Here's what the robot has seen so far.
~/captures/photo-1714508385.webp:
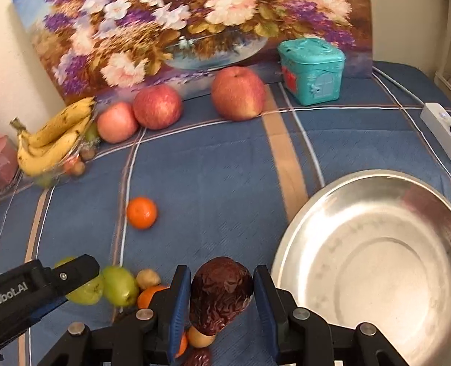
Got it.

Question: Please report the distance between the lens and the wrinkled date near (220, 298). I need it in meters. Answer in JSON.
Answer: {"result_m": 0.100}

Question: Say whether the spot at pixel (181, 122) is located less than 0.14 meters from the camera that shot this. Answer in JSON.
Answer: {"result": false}

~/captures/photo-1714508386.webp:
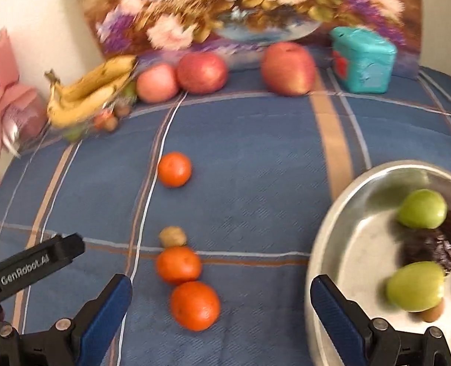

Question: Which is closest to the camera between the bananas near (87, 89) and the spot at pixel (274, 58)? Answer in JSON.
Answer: {"result": "spot at pixel (274, 58)"}

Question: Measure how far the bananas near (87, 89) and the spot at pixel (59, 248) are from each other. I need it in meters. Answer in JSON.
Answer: {"result_m": 0.321}

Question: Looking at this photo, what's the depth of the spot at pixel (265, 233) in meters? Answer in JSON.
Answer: {"result_m": 0.188}

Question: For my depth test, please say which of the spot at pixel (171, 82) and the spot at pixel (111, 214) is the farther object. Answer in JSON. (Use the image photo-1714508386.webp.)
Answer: {"result": "spot at pixel (171, 82)"}

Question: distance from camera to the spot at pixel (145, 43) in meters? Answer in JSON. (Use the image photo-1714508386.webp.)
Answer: {"result_m": 0.326}

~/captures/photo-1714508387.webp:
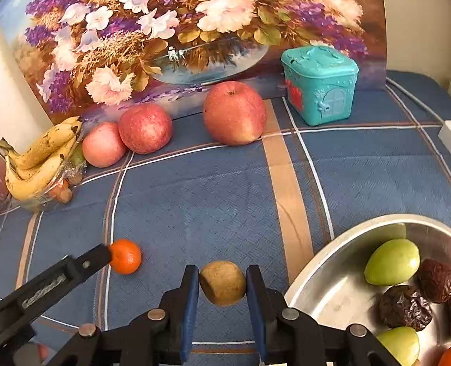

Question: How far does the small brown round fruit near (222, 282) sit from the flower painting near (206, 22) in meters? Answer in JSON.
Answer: {"result_m": 0.293}

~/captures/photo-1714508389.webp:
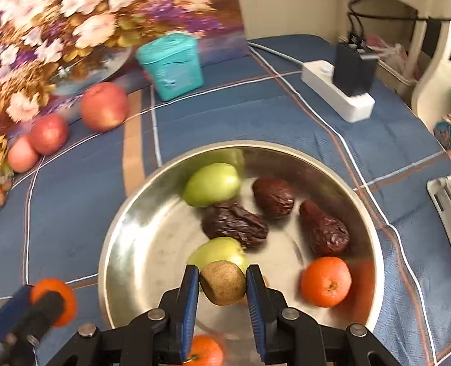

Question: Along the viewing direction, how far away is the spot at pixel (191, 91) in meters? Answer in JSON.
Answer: {"result_m": 0.322}

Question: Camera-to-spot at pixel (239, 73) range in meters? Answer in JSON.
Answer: {"result_m": 0.333}

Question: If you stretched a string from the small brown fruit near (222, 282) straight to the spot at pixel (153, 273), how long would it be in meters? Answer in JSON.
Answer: {"result_m": 0.108}

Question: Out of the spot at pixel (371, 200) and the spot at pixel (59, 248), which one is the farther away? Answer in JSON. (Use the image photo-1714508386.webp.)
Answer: {"result": "spot at pixel (371, 200)"}

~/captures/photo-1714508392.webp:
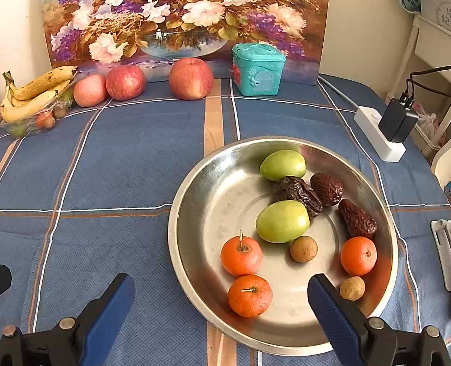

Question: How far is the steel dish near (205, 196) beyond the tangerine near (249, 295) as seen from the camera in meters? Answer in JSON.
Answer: {"result_m": 0.076}

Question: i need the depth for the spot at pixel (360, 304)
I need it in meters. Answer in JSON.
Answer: {"result_m": 0.158}

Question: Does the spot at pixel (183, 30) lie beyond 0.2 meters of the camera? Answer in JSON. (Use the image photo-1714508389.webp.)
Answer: {"result": true}

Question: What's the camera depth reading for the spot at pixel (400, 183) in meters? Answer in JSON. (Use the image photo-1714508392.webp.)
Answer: {"result_m": 0.269}

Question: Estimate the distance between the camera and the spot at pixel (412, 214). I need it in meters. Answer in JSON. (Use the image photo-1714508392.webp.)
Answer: {"result_m": 0.237}

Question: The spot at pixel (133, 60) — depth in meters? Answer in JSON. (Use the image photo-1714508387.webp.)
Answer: {"result_m": 0.270}

